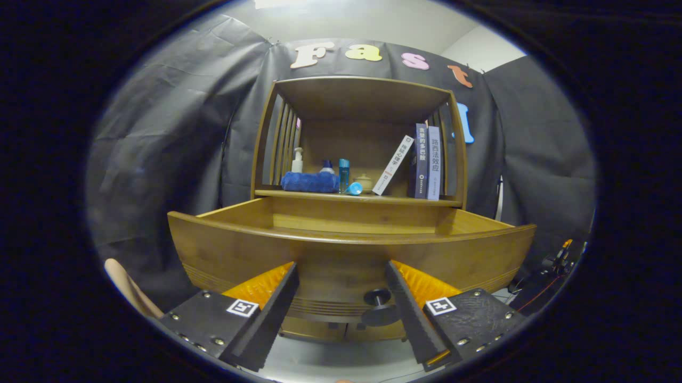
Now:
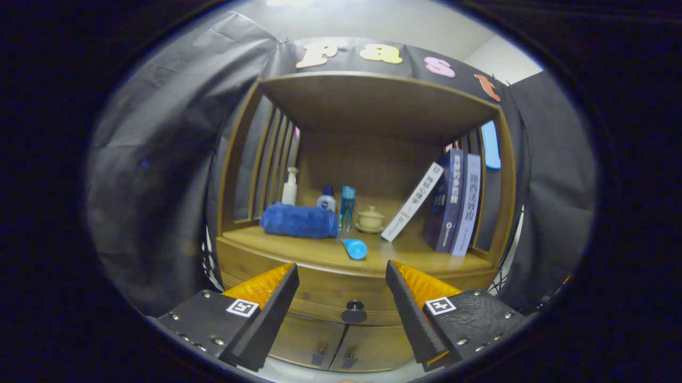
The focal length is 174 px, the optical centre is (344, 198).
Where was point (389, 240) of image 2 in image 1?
[378, 194]
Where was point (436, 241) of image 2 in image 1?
[414, 189]
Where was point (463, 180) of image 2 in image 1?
[428, 144]
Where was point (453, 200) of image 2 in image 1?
[421, 158]
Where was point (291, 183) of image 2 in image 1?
[298, 160]
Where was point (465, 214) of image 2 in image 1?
[431, 167]
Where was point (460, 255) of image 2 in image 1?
[434, 198]
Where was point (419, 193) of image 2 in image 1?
[397, 157]
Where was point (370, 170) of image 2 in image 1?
[359, 147]
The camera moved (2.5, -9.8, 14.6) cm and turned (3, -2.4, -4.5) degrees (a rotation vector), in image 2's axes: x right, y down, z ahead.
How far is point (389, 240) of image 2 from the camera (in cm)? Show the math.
Match in image 1: (378, 194)
Lens distortion: too large to triangulate
Depth by eye ≈ 41.5 cm
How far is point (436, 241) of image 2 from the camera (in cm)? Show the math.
Match in image 1: (414, 189)
Lens distortion: too large to triangulate
Depth by eye ≈ 35.2 cm
